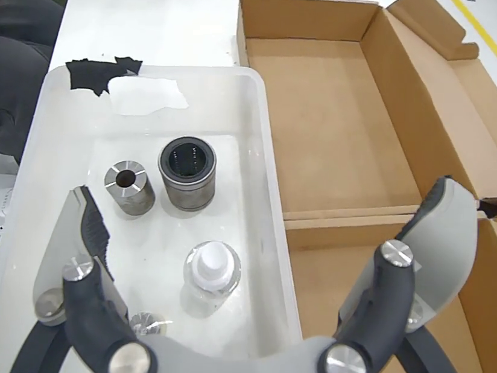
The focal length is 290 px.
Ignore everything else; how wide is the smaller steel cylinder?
3.7 cm.
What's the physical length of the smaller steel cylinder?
5.9 cm.
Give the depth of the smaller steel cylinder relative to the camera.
26.4 cm.
